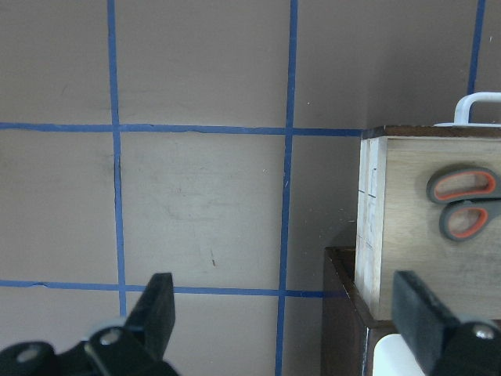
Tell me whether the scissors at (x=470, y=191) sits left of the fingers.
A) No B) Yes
A
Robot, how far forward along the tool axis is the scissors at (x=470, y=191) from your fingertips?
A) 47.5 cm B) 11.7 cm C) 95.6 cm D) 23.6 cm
D
